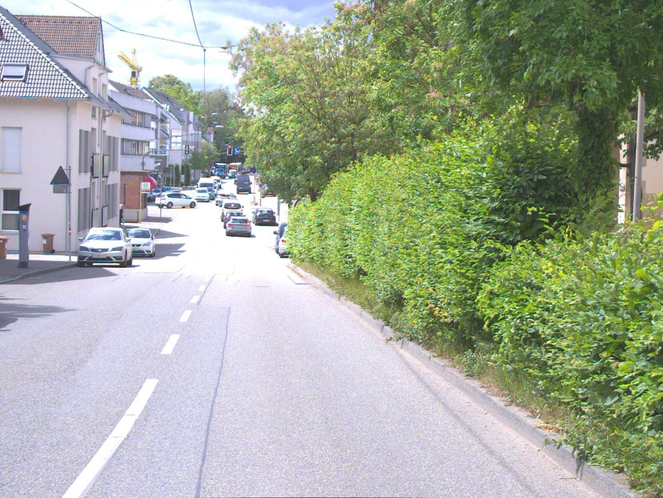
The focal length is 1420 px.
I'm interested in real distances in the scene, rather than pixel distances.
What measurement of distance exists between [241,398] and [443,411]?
175 centimetres

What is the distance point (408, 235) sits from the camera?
61.5ft

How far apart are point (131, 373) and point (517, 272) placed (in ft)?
13.9

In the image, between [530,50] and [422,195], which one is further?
[422,195]

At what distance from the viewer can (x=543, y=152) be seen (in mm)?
14111

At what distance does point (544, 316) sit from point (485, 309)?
2.65m

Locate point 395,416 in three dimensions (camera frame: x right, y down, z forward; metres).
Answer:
(0.52, 1.34, 11.54)

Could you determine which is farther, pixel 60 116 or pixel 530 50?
pixel 60 116

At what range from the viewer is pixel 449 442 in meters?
10.2

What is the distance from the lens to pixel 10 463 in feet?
28.5

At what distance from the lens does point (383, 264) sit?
2326cm

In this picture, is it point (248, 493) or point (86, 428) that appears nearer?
point (248, 493)

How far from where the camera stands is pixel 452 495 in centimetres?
813

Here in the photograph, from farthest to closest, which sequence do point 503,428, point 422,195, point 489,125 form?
point 422,195
point 489,125
point 503,428

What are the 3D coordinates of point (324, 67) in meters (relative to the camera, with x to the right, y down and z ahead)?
(-0.22, -5.37, 42.26)

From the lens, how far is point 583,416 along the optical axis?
10118 millimetres

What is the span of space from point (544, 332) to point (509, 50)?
2.56m

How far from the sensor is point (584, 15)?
37.2 ft

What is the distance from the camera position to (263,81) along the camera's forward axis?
5066 cm

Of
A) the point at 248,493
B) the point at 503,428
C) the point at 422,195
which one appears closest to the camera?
the point at 248,493

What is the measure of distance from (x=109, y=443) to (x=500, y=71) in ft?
16.7

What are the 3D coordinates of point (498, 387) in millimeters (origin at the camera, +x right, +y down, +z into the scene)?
(1493, 1230, 12737)

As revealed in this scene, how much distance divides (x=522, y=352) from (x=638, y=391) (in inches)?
180
